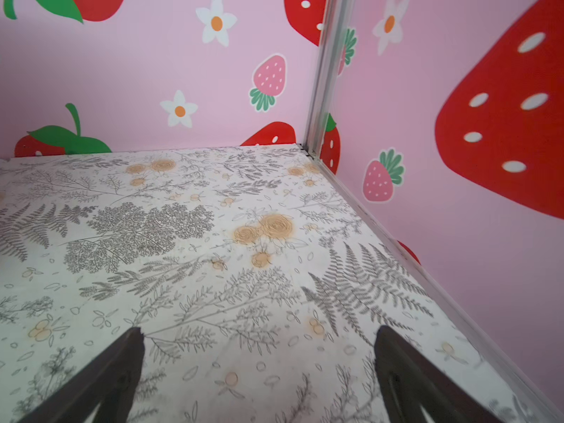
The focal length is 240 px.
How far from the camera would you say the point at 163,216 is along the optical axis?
0.925 feet

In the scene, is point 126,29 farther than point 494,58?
Yes

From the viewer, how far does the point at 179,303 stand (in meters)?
0.202

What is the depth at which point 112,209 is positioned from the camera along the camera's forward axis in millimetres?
278

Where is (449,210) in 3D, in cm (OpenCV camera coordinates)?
(18.8, -0.2, 29.0)

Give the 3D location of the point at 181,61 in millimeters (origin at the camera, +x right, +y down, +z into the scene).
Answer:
(-172, -238, 381)

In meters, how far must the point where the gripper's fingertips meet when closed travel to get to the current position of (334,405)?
0.114

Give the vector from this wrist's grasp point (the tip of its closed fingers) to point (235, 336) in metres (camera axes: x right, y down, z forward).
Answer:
(-0.028, 0.046, 0.095)

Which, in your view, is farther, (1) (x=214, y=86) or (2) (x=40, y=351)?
(1) (x=214, y=86)

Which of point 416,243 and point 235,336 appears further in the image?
point 416,243

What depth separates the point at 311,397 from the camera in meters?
0.168

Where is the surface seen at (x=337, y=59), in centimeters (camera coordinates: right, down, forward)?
(9.9, -26.1, 44.0)

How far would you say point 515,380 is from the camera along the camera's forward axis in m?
0.208

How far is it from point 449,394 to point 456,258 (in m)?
0.269

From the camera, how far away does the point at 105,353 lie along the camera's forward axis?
7.2cm

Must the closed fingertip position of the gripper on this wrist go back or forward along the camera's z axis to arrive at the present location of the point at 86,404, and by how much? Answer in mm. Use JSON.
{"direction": "back", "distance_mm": 35}

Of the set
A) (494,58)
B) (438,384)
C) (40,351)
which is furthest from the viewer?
(494,58)

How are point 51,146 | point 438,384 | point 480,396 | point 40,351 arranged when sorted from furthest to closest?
1. point 51,146
2. point 480,396
3. point 40,351
4. point 438,384

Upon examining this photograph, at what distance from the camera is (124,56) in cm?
35.0

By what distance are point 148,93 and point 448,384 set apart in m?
0.485

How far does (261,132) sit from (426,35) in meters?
0.303

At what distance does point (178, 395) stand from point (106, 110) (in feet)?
1.405

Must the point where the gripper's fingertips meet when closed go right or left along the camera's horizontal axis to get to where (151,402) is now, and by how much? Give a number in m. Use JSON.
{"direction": "left", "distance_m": 0.075}

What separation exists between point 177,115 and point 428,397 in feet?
1.569

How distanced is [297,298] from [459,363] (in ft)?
0.435

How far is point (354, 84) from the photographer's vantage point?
1.364 feet

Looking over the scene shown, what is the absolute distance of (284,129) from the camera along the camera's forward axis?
0.518m
